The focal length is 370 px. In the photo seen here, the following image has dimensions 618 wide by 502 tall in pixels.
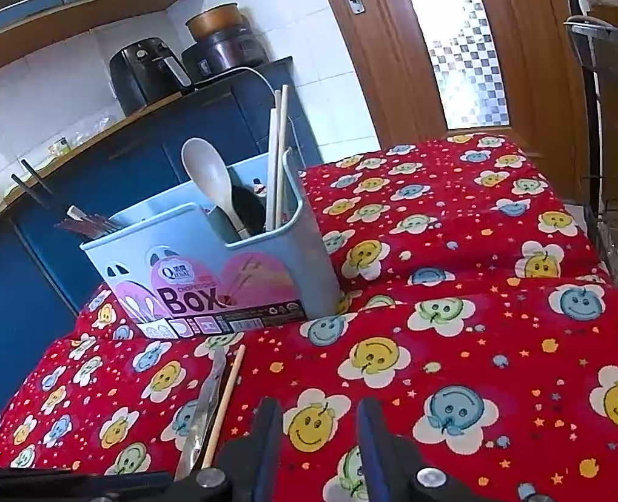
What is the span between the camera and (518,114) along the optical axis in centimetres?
117.1

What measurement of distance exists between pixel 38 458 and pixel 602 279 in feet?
1.576

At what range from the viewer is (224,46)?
1.293 meters

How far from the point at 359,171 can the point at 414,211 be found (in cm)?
15.6

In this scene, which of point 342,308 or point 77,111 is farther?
point 77,111

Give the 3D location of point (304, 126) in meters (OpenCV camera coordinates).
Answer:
(-0.020, -0.554, 1.583)

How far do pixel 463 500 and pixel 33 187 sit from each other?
2.946 feet

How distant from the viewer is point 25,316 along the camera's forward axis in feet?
2.097

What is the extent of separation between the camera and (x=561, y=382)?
0.464 feet

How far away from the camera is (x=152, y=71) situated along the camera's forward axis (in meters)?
1.119

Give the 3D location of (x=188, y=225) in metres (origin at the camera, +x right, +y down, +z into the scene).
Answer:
(-0.077, -0.018, 0.233)

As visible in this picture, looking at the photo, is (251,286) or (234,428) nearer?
(234,428)

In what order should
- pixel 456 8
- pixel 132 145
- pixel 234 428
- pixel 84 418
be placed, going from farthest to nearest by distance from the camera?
pixel 456 8 > pixel 132 145 > pixel 84 418 > pixel 234 428

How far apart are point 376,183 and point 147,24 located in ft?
5.465

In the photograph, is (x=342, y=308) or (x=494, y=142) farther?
(x=494, y=142)

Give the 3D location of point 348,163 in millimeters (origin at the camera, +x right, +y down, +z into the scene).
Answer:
(54, -123, 510)

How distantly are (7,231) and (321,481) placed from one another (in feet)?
2.710

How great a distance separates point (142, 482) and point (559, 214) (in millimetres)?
343

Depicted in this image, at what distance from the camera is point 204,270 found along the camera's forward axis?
251 millimetres

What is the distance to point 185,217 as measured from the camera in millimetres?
230

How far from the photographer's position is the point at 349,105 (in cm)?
149.8

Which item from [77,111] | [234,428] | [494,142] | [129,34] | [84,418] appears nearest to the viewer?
[234,428]

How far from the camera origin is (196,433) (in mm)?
196
